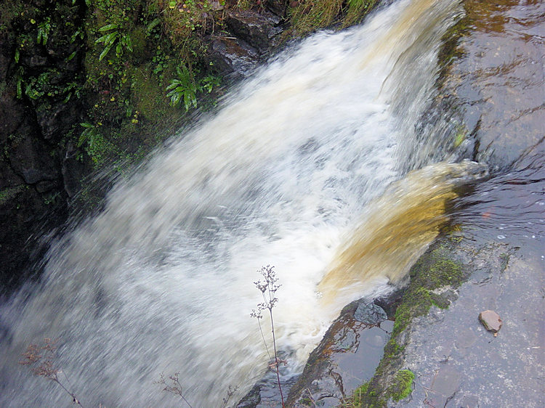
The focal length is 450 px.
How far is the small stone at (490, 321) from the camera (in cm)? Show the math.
Edges: (479, 313), (500, 328)
Real size ~ 14.5 cm
Apparent size = sqrt((500 - 479)**2 + (328 - 313)**2) = 26 px
Distance from the camera = focal length * real size / apparent size = 450 * 14.5 / 26 = 251.0 cm
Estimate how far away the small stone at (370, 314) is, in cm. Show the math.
Edges: (353, 314), (386, 314)
Real size ~ 22.9 cm
Apparent size = 386 - 353 = 33 px
Distance from the camera = focal length * real size / apparent size = 450 * 22.9 / 33 = 312.3 cm
